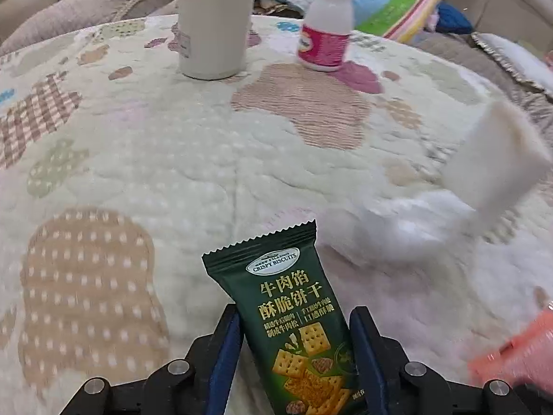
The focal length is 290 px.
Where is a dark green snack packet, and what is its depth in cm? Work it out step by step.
Pixel: (294, 322)
Edges: (252, 353), (346, 324)
Span in pixels = √((346 − 252)² + (353 − 324)²) = 98 px
Actual span ≈ 3.9 cm
Depth = focal length × actual span / span in pixels = 290 × 3.9 / 98 = 11.5 cm
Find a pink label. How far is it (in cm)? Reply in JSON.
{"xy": [320, 48], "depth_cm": 23.5}
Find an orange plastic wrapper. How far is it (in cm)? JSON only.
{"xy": [533, 365], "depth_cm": 10.9}
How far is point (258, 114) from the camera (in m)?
0.206
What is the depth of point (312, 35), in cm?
22.6
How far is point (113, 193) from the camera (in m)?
0.153
